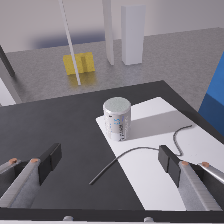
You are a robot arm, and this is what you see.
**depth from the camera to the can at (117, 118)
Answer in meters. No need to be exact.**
Roughly 0.36 meters.

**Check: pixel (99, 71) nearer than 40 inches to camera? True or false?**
False.

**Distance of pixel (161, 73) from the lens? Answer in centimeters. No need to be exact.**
Roughly 248 centimeters.

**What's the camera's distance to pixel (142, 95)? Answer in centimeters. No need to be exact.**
Roughly 60 centimeters.

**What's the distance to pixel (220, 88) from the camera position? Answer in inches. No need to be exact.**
Roughly 28 inches.

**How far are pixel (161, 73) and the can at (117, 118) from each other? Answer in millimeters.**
Roughly 2386 millimeters.

